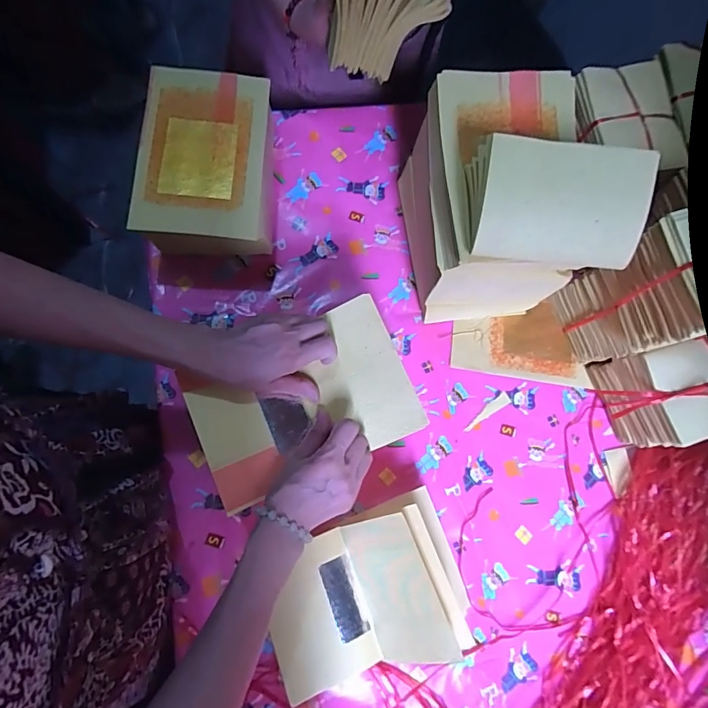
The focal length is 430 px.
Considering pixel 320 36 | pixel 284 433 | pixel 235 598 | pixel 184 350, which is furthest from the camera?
pixel 320 36

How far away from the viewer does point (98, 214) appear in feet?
4.750

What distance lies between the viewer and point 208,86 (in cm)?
56.8

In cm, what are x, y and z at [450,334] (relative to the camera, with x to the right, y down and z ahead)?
(14.4, -2.9, 64.5)

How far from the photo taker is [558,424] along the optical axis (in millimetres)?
631

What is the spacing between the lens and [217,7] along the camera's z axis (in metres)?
1.447

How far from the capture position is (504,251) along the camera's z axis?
1.428 feet

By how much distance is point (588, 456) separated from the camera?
62.7cm

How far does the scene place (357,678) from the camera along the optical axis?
54.3 centimetres

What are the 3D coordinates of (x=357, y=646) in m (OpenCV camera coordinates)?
(0.004, 0.343, 0.506)

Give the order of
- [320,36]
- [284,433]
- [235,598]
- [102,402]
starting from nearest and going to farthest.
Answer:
[235,598] → [284,433] → [102,402] → [320,36]

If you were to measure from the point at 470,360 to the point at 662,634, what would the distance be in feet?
1.409

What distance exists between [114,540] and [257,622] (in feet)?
0.524

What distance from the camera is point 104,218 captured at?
1.450 meters

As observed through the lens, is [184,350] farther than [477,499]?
No

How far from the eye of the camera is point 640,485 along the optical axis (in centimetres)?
60.9

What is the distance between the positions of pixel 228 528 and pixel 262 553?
0.680 ft

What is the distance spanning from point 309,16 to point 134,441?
22.77 inches

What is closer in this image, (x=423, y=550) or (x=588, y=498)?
(x=423, y=550)

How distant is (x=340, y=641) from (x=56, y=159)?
1693 millimetres

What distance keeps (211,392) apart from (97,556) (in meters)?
0.175

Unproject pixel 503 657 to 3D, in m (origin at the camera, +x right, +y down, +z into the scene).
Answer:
(0.194, 0.396, 0.565)
